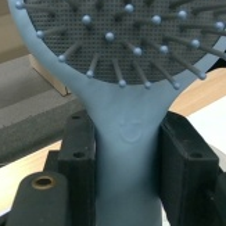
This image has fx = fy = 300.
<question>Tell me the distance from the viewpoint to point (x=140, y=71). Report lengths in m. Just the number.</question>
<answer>0.082</answer>
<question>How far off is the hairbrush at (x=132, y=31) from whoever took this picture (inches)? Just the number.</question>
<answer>3.2</answer>
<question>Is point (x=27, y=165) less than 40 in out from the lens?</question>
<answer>Yes</answer>
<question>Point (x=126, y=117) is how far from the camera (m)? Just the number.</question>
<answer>0.089</answer>
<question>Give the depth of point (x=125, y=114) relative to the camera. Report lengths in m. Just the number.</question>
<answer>0.089</answer>
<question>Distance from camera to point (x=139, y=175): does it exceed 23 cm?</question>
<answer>No</answer>
